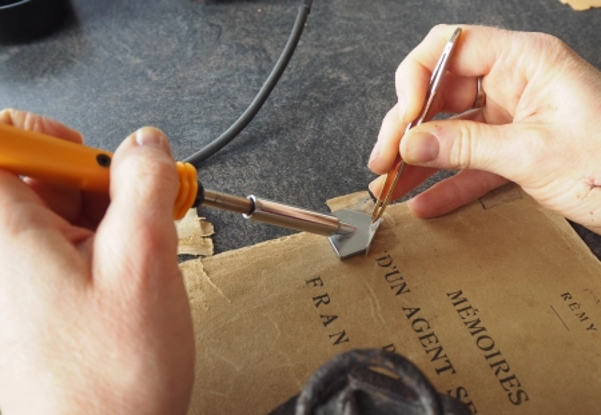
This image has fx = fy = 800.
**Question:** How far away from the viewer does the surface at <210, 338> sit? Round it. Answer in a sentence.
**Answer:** It's roughly 36 cm from the lens.

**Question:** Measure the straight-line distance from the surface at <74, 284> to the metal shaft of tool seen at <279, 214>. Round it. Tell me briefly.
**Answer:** About 11 cm.

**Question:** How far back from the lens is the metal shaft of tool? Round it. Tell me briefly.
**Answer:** Approximately 36 cm.

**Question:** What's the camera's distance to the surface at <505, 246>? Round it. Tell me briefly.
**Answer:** Around 40 cm.

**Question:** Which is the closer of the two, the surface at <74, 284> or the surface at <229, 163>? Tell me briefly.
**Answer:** Going with the surface at <74, 284>.

